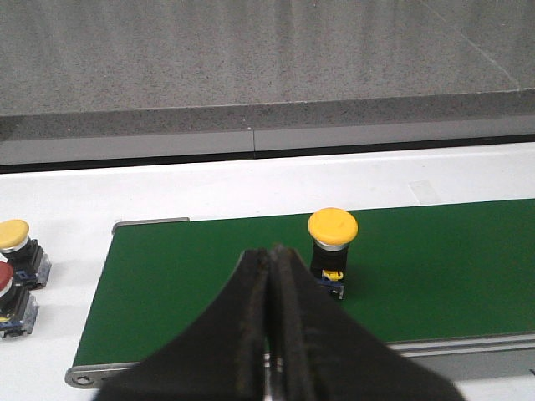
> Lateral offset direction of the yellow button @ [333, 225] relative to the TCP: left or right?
right
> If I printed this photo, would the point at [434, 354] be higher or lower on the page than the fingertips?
lower
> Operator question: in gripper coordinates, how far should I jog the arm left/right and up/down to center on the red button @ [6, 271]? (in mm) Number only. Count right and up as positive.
[-235, -136]
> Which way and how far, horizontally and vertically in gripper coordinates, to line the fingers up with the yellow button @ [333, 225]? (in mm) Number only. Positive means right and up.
[55, -75]
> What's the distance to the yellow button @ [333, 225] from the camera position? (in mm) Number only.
328
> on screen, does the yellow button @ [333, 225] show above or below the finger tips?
above
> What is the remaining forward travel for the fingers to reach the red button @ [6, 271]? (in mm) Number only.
233
